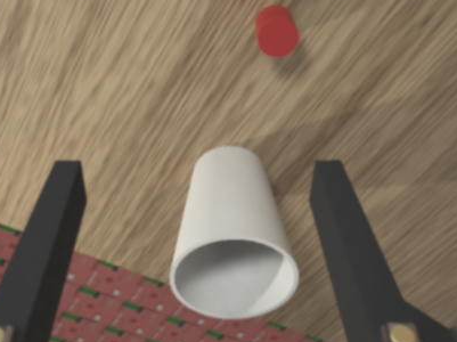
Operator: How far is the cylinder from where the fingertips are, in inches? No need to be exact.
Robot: about 7 inches
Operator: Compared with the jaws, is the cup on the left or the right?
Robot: right
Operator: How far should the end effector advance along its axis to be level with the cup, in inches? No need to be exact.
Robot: about 5 inches
